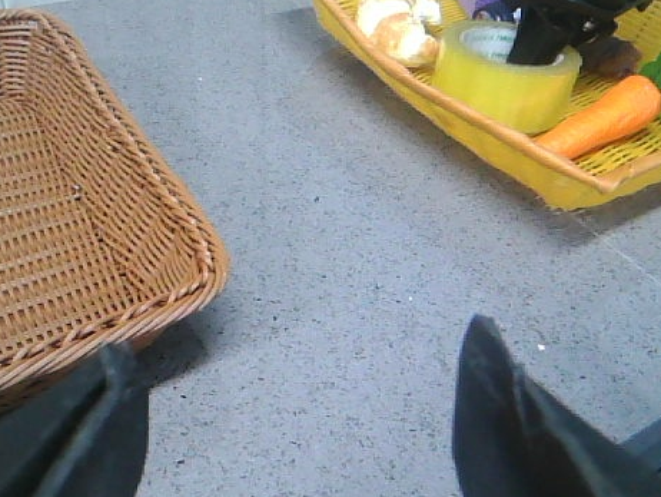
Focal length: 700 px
The spot at column 148, row 93 vs the spot at column 630, row 397: is the first one nearer the camera? Write 1 for yes and 0 for no.
Answer: 0
Is the distance from the camera to the spot at column 581, row 489 smaller than the distance from the camera to the spot at column 179, row 358? Write 1 for yes and 0 for no.
Answer: 1
Okay, the spot at column 474, row 406 versus the spot at column 465, row 174: which one's closer to the camera?
Answer: spot at column 474, row 406
Does the gap between the lens and the spot at column 641, row 202 exceed 0.3 metres? Write 1 for yes and 0 for no.
Answer: 1
How long would a straight line from the spot at column 179, row 358 to the spot at column 465, row 174 be? (Unit: m) Digits only.
Answer: 0.262
